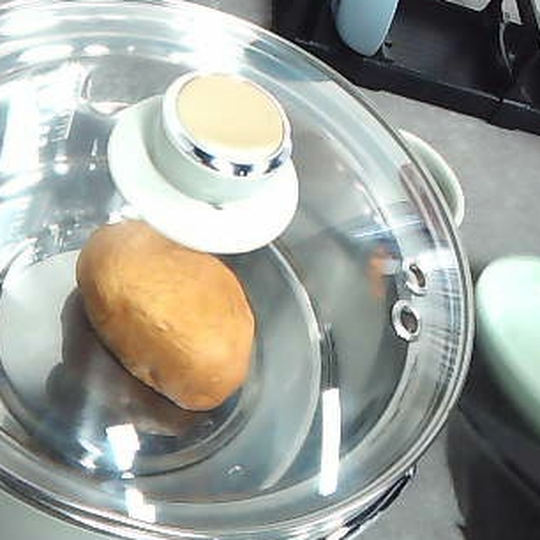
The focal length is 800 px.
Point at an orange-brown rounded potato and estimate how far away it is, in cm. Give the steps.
Pixel: (168, 309)
Endpoints: (93, 234), (240, 381)
Size in the image = sqrt((240 - 93)**2 + (381 - 234)**2) = 208 px
Actual size ~ 9.2 cm
Distance from the camera = focal length * actual size / size in the image = 800 * 9.2 / 208 = 35.4 cm
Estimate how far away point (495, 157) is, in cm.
62.6
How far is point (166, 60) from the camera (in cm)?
38.1
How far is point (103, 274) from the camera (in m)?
0.343
